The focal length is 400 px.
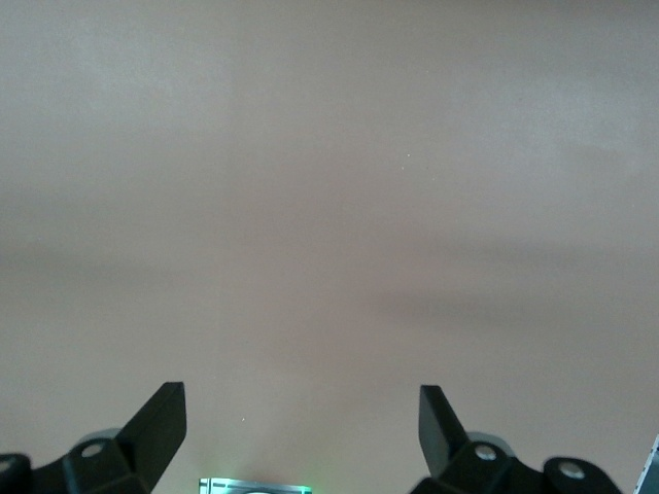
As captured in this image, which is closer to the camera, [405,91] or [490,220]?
[405,91]

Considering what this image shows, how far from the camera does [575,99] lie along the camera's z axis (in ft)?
1.749

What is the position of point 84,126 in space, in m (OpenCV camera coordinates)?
(-0.334, -0.166, 0.534)

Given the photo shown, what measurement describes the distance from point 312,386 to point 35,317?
439 millimetres

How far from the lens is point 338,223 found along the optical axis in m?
0.574

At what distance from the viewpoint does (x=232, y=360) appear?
0.627 m

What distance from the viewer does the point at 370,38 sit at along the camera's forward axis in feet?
1.680

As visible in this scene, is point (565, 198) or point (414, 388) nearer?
point (565, 198)

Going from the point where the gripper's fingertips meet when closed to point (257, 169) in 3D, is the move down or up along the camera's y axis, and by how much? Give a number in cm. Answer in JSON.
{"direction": "up", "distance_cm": 17.0}

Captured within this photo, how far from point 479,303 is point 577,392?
0.237 meters

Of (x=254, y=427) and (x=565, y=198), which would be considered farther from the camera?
(x=254, y=427)

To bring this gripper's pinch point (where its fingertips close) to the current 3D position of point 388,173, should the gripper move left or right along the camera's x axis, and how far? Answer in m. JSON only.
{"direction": "right", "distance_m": 0.090}

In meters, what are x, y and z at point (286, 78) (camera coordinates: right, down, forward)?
(-0.060, -0.224, 0.524)

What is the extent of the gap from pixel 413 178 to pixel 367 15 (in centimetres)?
21.7

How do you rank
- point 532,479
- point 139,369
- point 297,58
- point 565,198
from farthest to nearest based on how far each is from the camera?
point 139,369 → point 565,198 → point 297,58 → point 532,479

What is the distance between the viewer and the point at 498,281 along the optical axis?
23.50 inches

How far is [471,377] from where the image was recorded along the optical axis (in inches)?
25.08

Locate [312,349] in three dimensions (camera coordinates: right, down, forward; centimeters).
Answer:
(-3.1, 15.8, 62.3)

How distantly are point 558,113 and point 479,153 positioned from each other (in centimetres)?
11.7

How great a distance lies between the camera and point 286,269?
1.937 ft

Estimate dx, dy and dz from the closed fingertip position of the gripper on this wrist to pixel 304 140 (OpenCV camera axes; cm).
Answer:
(-2.7, -20.7, 38.0)

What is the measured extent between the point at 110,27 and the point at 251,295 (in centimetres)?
40.1

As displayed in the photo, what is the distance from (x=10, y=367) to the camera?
0.622m

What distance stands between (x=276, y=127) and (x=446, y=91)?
0.763ft

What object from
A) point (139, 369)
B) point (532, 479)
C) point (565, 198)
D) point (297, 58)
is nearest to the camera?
point (532, 479)

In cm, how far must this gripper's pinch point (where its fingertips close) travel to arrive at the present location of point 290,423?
54.7

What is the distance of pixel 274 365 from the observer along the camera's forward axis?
24.79 inches
